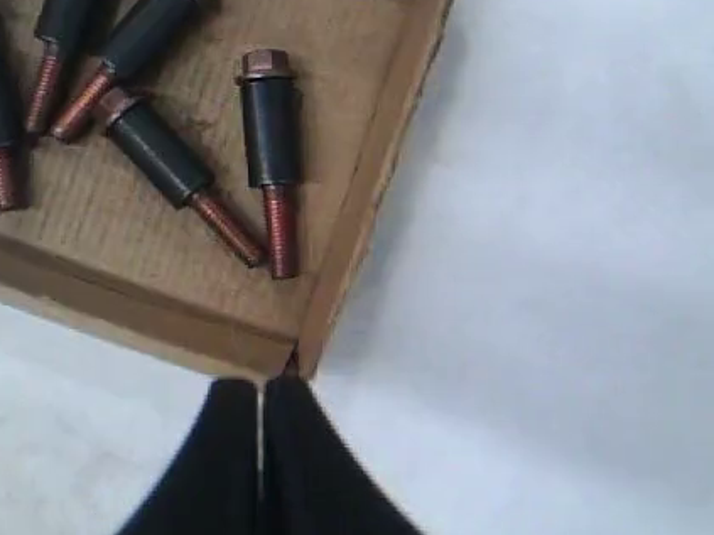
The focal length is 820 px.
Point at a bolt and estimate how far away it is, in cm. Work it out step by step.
Location: (154, 21)
Opposite edges: (110, 36), (145, 66)
Apparent size = √((145 − 110)² + (66 − 36)²) = 46 px
True size ≈ 1.6 cm
Distance = focal length × true size ÷ apparent size = 820 × 1.6 ÷ 46 = 28.5 cm
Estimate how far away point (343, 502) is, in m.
0.083
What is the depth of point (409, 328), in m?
0.296
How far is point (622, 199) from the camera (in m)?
0.290
